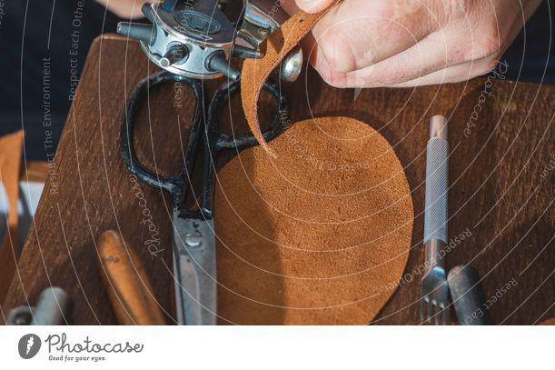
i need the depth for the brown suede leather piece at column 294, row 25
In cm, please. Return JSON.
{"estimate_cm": 54}
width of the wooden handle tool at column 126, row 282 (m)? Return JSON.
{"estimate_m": 0.02}
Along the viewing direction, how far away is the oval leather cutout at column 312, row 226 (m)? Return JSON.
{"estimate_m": 0.55}
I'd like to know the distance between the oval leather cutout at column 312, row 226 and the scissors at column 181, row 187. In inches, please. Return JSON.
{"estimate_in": 3}
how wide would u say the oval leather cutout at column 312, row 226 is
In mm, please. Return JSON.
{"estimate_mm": 109}
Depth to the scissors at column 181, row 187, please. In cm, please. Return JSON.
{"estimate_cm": 54}
